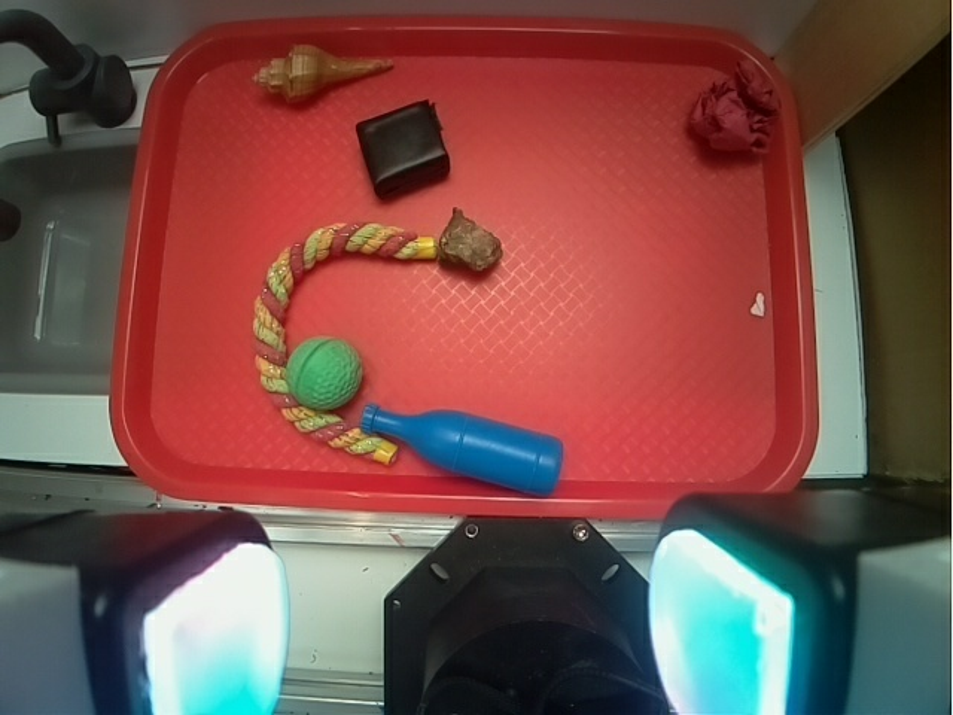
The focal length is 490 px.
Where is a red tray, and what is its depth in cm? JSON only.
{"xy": [641, 388], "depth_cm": 28.8}
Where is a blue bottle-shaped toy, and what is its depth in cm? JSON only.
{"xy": [474, 447], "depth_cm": 26.0}
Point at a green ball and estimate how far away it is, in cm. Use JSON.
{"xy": [323, 373], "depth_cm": 27.2}
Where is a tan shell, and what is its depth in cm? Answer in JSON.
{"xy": [306, 70], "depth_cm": 29.4}
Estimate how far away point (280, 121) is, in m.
0.309
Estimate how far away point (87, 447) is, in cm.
30.4
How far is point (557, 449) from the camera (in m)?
0.262
